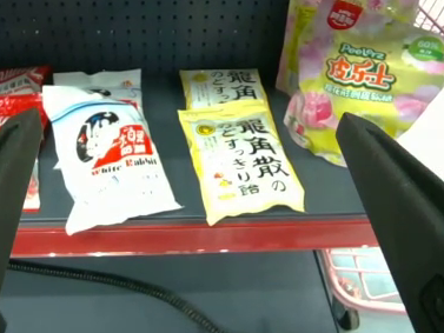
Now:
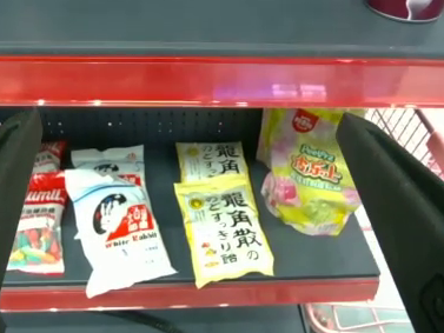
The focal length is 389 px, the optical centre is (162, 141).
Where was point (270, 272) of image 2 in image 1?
[300, 207]
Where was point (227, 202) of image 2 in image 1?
[244, 129]
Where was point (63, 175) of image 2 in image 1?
[40, 96]
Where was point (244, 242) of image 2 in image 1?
[267, 172]
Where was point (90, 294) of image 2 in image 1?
[70, 231]
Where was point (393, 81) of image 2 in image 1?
out of view
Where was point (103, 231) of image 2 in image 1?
[88, 157]
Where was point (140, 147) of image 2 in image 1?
[137, 73]
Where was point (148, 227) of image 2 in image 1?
[146, 152]
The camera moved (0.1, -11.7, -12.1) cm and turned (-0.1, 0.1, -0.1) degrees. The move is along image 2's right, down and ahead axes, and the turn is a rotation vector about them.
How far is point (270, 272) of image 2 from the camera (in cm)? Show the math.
In image 1: (300, 207)
Lens distortion: small
Without the rotation = (300, 207) rotated by (0.1, -0.1, 0.1) degrees = (299, 207)
Disparity in y = 207 - 272 = -65 px
Pixels from centre = 207 - 141 = 66 px
Depth = (focal length · move down - pixels from centre · move ahead) / disparity = (389 · (-11.7) - 66 · (-12.1)) / (-65) = (-4551.3 - (-798.6)) / (-65) = -3752.7 / (-65) = 57.7 cm
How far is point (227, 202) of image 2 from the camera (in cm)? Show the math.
In image 1: (244, 129)
Lens distortion: small
Without the rotation = (244, 129) rotated by (0.1, -0.1, 0.1) degrees = (243, 128)
Disparity in y = 128 - 202 = -74 px
Pixels from centre = 128 - 141 = -13 px
Depth = (focal length · move down - pixels from centre · move ahead) / disparity = (389 · (-11.7) - (-13) · (-12.1)) / (-74) = (-4551.3 - 157.3) / (-74) = -4708.6 / (-74) = 63.6 cm
